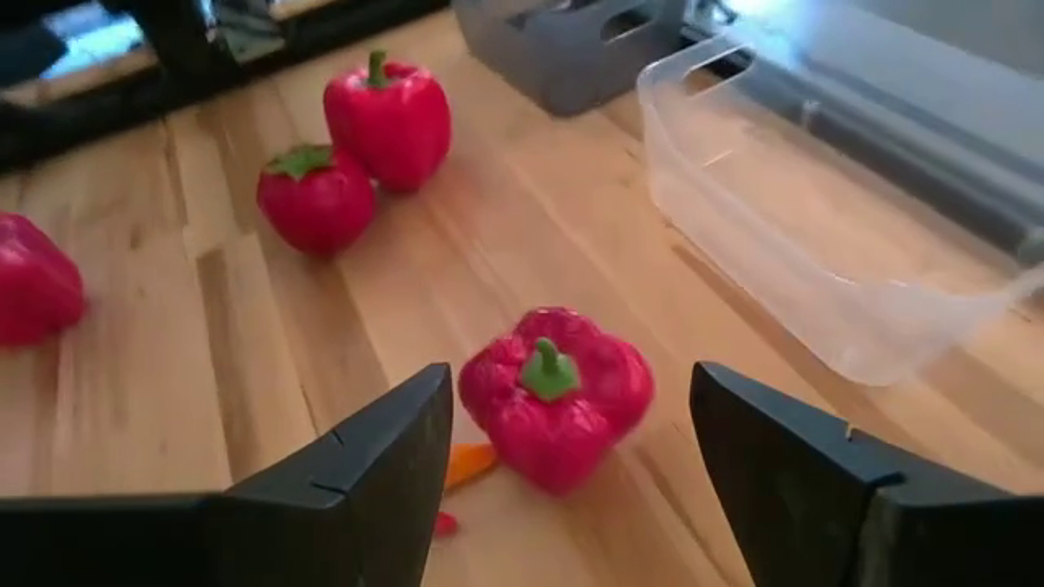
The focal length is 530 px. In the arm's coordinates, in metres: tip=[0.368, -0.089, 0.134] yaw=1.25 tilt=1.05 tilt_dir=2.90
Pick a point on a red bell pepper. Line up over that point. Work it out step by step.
Red bell pepper: at (41, 282)
Going straight down, the gripper lands at: (604, 558)
Gap right in the image ≈ -0.321 m
Gap up in the image ≈ 0.147 m
Image right, in the arm's axes = (cos(yaw), sin(yaw)) = (cos(1.25), sin(1.25)) = (0.315, 0.949)
Image up, in the arm's axes = (-sin(yaw), cos(yaw)) = (-0.949, 0.315)
Move = gap right × image right + gap up × image up = -0.321 × (0.315, 0.949) + 0.147 × (-0.949, 0.315) = (-0.241, -0.258) m
Target = tip + move = (0.368, -0.089) + (-0.241, -0.258) = (0.127, -0.347) m
Length of the move = √((-0.241)² + (-0.258)²) = 0.353 m
Lined up before the move (within 0.02 m)? 0.353 ≥ 0.02, so no
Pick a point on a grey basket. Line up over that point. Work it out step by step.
Grey basket: at (571, 49)
Going straight down, the gripper lands at: (604, 558)
Gap right in the image ≈ 0.005 m, ignoring height (the point only appears left of the landing spot because of the viewpoint)
Gap up in the image ≈ 0.303 m
Image right, in the arm's axes = (cos(yaw), sin(yaw)) = (cos(1.25), sin(1.25)) = (0.315, 0.949)
Image up, in the arm's axes = (-sin(yaw), cos(yaw)) = (-0.949, 0.315)
Move = gap right × image right + gap up × image up = 0.005 × (0.315, 0.949) + 0.303 × (-0.949, 0.315) = (-0.286, 0.100) m
Target = tip + move = (0.368, -0.089) + (-0.286, 0.100) = (0.082, 0.011) m
Length of the move = √((-0.286)² + 0.100²) = 0.303 m
Lined up before the move (within 0.02 m)? 0.303 ≥ 0.02, so no
